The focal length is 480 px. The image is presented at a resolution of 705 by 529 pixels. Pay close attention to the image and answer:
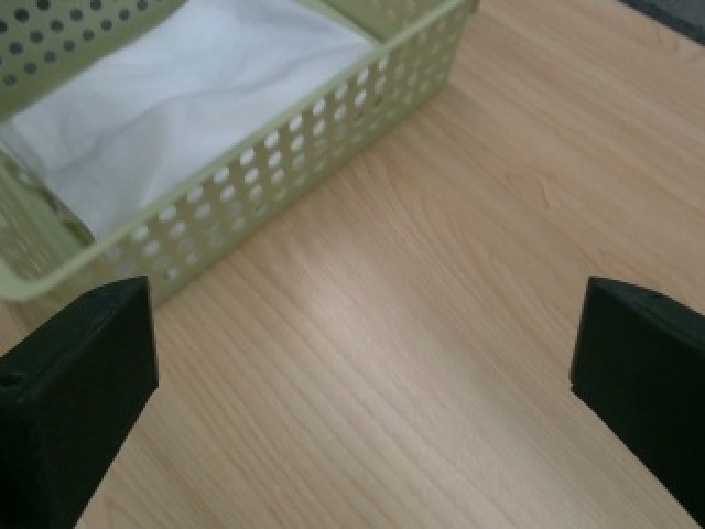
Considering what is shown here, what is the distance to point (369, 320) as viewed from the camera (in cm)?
26.2

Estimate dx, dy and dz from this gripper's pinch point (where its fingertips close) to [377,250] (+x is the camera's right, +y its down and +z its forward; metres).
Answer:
(0.012, -0.015, 0.167)

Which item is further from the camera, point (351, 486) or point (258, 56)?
point (258, 56)

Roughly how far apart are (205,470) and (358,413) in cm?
7.9

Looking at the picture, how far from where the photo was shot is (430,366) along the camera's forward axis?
0.25 meters

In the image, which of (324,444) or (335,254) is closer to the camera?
(324,444)

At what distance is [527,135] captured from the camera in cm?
31.7

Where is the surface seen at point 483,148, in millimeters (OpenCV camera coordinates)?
(83, -74, 312)

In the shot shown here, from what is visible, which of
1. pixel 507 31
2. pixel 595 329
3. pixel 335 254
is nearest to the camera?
pixel 595 329

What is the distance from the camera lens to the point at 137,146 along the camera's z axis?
0.974 feet

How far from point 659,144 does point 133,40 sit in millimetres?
369

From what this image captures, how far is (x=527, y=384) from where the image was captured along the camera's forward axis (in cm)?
24.9

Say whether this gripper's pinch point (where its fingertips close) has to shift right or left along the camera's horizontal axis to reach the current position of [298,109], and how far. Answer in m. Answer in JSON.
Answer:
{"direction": "left", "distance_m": 0.028}

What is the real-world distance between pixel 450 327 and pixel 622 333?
177mm

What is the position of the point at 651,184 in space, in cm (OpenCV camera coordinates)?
(18.2, -4.9, 30.3)

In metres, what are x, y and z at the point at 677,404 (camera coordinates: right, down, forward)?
(0.049, 0.021, 0.075)

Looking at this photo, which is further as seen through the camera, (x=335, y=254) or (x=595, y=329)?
(x=335, y=254)

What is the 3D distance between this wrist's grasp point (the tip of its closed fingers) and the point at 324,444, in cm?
14.7

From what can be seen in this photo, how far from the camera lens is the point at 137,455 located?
229mm

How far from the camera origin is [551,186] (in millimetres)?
301

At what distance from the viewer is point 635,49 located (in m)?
0.35

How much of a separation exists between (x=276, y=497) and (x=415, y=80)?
0.24 m

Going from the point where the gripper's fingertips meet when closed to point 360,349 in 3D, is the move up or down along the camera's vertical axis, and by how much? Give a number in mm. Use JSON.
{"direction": "down", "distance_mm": 38}

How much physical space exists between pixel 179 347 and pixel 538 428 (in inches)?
7.40

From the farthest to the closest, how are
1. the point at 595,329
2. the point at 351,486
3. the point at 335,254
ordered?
the point at 335,254 > the point at 351,486 > the point at 595,329

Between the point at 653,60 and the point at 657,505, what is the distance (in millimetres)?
290

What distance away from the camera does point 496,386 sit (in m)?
0.25
